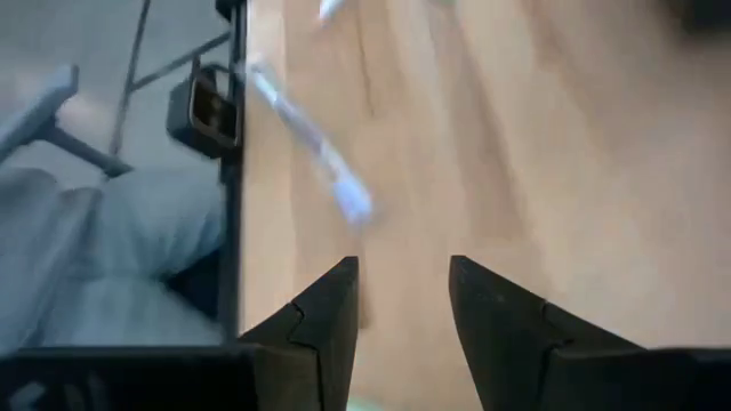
Give me the range from the camera to pixel (x=459, y=273). Answer in inches. Just the number. -> 3.7
Now find how far pixel (x=607, y=167) is from pixel (x=459, y=273). Answer in inches. Just the number. -> 5.1
What is the depth value of pixel (x=661, y=311)? Answer in inches. Just the number. -> 5.9
How far off is pixel (x=492, y=147) from whoever took this picture? Answer in inches. Just the number. -> 8.1
When you look at this photo, can you tell me which of the two, pixel (x=356, y=215) or pixel (x=302, y=80), is positioned farther away from the camera that took it? -> pixel (x=302, y=80)
Camera distance of pixel (x=466, y=120)? Answer in inches. Just the number. -> 8.6
Can you tell how far pixel (x=607, y=167) is from the camera? Answer in inches. Just the number. -> 7.0
